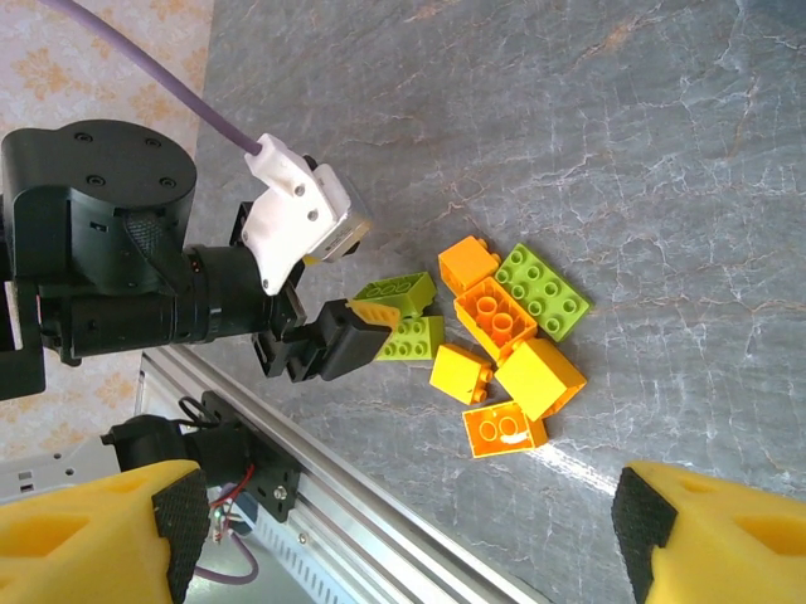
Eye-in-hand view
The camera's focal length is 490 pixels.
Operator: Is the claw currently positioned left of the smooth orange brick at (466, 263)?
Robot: yes
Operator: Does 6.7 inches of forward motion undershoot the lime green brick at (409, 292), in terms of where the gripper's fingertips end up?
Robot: yes
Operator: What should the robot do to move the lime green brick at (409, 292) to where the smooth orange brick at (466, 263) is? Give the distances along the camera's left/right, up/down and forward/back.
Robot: right 1.5 inches, up 0.8 inches, back 0.9 inches
